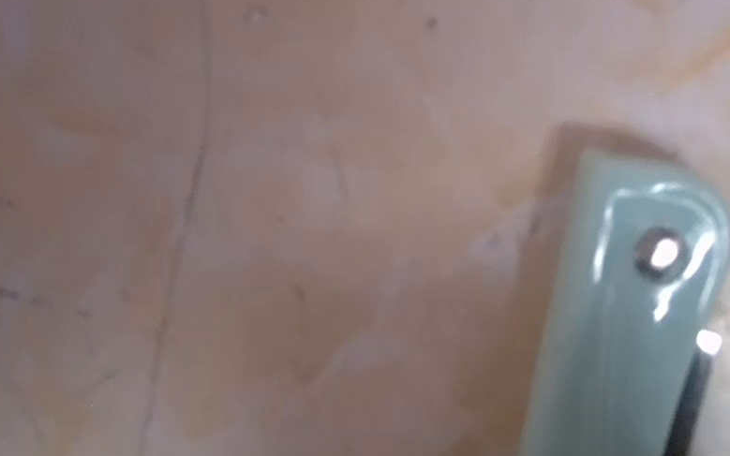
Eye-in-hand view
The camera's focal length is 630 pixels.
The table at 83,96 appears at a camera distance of 97 mm.
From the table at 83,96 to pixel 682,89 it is 80 mm.
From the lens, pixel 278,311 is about 96 mm away.
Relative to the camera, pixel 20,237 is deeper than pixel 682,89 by 27 mm.
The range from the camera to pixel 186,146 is 95 mm.
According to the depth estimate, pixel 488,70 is 82 mm from the camera.
